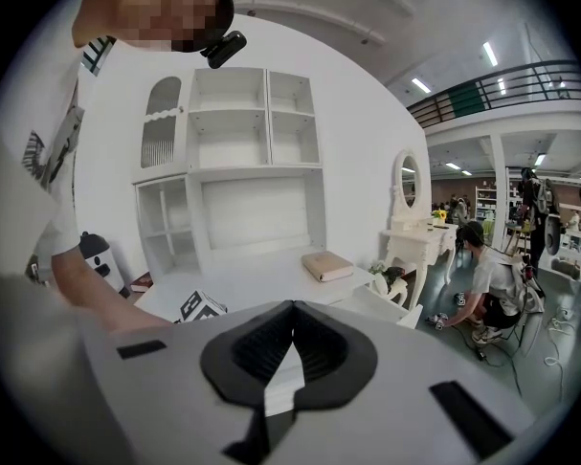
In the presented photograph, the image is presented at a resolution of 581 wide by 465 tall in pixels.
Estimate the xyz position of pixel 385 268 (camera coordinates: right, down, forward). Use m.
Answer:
(0.802, 0.305, 1.067)

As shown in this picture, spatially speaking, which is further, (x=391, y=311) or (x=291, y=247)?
(x=291, y=247)

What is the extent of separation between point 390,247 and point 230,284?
4.477 feet

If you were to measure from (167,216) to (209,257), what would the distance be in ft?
1.357

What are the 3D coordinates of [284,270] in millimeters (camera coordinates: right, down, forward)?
(-29, 185, 689)

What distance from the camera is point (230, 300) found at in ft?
1.538

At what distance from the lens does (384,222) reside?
4.265 feet

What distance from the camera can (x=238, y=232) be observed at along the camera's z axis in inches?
36.82

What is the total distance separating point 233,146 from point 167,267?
0.852m

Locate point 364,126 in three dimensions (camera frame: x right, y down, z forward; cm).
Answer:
(66.9, -97.3, 105.5)

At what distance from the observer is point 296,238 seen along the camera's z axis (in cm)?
104.0

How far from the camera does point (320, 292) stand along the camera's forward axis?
48.5cm

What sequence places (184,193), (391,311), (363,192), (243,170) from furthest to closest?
(363,192) > (184,193) > (243,170) > (391,311)

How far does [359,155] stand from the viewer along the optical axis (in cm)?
108.1

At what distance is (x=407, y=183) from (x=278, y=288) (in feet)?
5.925

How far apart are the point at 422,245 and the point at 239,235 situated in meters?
1.375

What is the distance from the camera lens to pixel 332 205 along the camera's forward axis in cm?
107.4

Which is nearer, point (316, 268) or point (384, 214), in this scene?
point (316, 268)

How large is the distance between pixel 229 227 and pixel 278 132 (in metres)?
0.729

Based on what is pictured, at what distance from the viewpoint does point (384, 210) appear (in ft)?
4.169

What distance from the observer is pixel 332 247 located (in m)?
1.140

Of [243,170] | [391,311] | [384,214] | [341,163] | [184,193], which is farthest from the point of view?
[384,214]

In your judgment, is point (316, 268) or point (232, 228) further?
point (232, 228)
